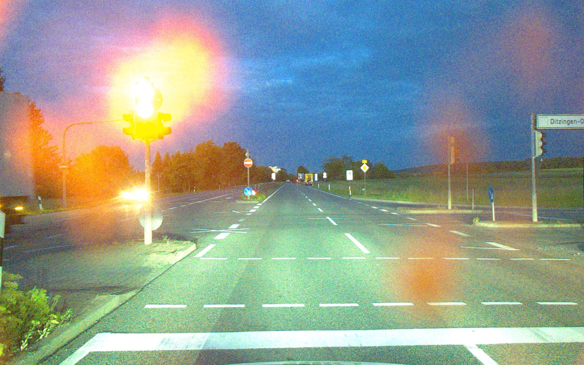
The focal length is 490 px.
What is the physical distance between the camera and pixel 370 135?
45780 millimetres

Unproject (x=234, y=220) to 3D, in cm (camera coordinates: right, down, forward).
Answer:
(-240, 153, 1901)

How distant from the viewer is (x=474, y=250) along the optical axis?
11188mm

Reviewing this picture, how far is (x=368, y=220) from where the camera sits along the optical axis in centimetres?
1930

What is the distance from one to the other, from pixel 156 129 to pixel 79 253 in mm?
2885

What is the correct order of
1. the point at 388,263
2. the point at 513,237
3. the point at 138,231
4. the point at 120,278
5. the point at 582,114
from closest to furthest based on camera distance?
the point at 120,278 → the point at 388,263 → the point at 513,237 → the point at 138,231 → the point at 582,114

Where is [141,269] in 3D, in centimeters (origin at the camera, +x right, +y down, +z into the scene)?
(-269, 148, 852)

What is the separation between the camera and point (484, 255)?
1036cm

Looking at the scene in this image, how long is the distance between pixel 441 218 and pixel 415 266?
13.1 m

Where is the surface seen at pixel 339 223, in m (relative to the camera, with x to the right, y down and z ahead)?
(1.56, 1.55, 18.08)

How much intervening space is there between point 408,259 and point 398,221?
971 cm

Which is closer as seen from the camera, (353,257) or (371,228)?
(353,257)

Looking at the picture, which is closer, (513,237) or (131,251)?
(131,251)

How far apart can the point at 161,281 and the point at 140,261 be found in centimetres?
173

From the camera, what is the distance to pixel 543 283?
7555 millimetres

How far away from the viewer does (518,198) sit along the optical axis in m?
31.9

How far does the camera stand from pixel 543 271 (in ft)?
28.3

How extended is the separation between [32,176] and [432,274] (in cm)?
1154

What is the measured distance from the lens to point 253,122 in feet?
115

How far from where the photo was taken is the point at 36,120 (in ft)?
46.8

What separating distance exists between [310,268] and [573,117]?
14.0 meters

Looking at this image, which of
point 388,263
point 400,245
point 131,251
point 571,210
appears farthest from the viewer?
point 571,210

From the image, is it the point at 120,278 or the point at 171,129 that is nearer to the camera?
the point at 120,278
